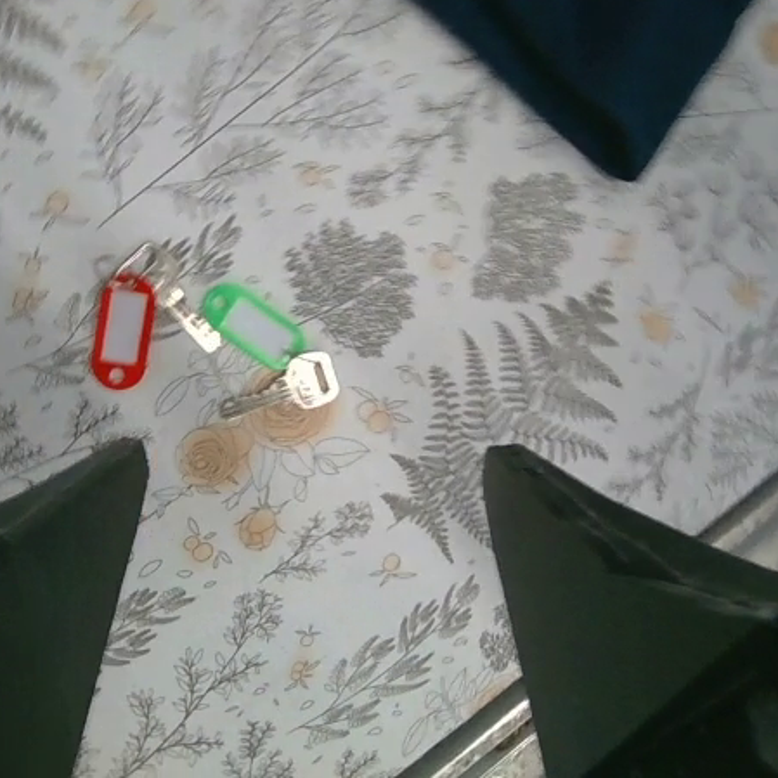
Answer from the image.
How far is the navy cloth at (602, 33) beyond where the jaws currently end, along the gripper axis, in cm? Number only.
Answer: 22
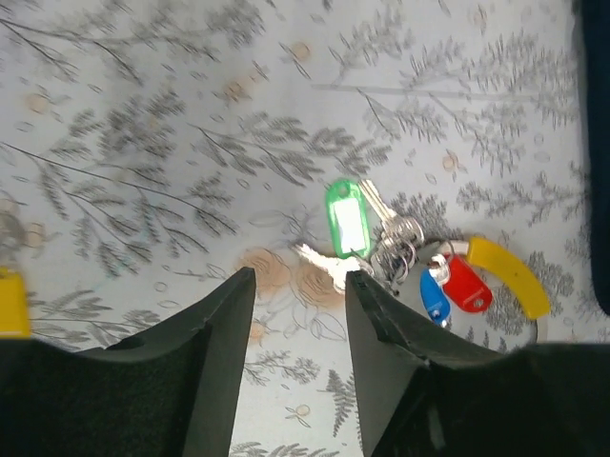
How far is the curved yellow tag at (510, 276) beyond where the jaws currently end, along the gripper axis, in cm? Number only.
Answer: 5
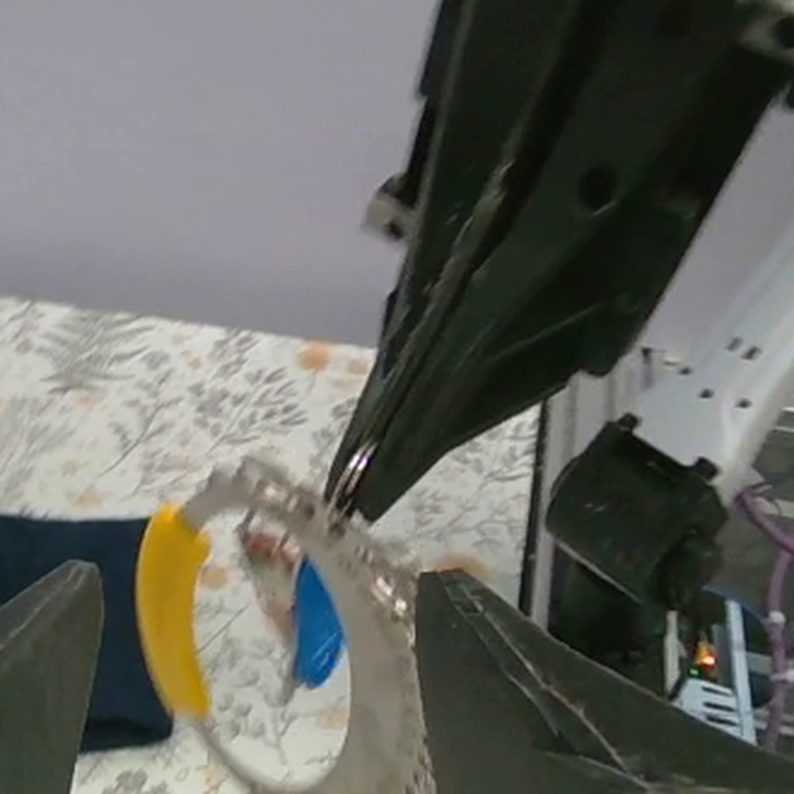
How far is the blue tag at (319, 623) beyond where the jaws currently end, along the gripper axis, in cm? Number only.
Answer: 3
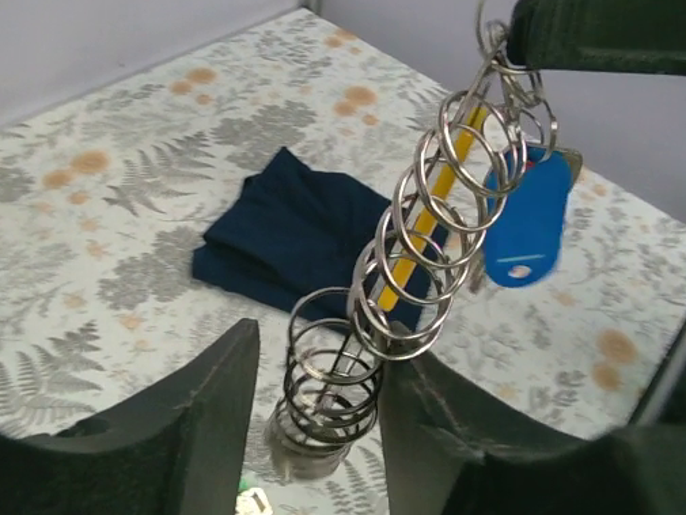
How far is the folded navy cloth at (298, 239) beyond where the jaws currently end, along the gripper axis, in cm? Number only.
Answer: 27
